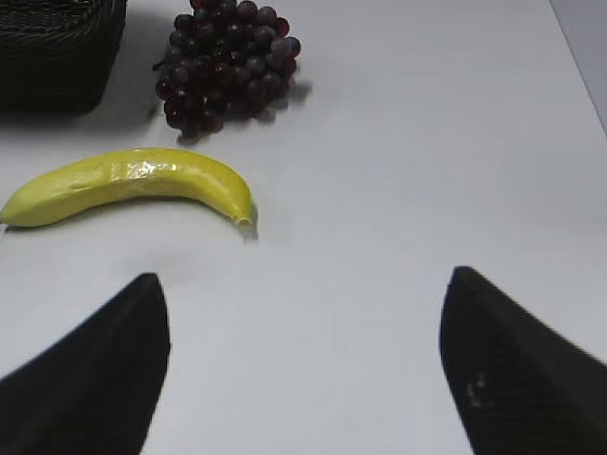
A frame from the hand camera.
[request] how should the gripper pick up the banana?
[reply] Grip it gently around the middle, with the fingers closing across its narrow width.
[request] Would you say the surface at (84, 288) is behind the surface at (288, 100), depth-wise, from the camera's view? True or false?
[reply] False.
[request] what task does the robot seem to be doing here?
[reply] picking up fruit from a table
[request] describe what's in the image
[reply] A yellow banana and a bunch of dark red grapes lie on a white table beside part of a black container, with two dark blurry gripper fingers in the foreground.
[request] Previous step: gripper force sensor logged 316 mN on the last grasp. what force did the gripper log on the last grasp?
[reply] 316 mN
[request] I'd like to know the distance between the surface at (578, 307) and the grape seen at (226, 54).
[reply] 14.4 in.
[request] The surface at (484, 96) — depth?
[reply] 21.5 in.
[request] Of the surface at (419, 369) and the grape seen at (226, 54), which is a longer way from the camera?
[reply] The grape seen at (226, 54).
